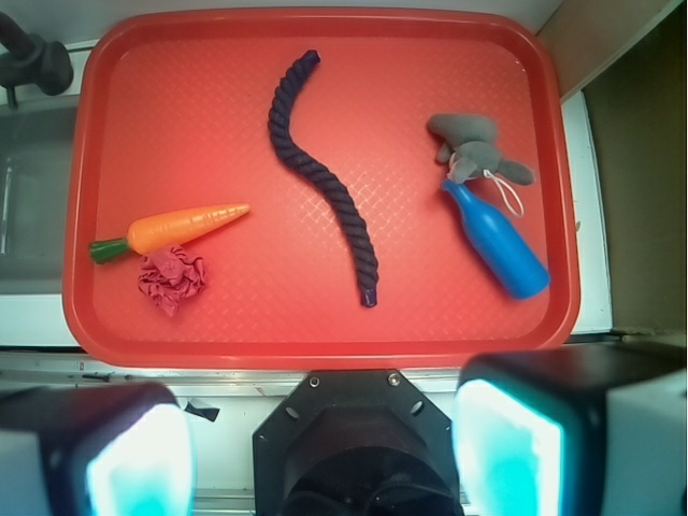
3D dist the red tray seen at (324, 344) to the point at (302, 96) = 8 inches.
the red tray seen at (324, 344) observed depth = 11 inches.
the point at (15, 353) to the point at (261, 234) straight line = 9 inches.
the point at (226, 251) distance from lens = 11 inches.
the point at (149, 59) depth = 12 inches.
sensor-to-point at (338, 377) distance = 10 inches.
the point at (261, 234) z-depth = 11 inches.
